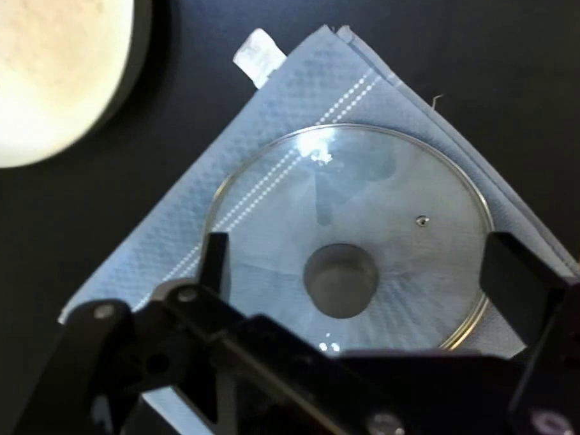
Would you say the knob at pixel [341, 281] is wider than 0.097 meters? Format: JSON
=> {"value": false}
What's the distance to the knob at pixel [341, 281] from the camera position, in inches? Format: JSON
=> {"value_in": 15.9}
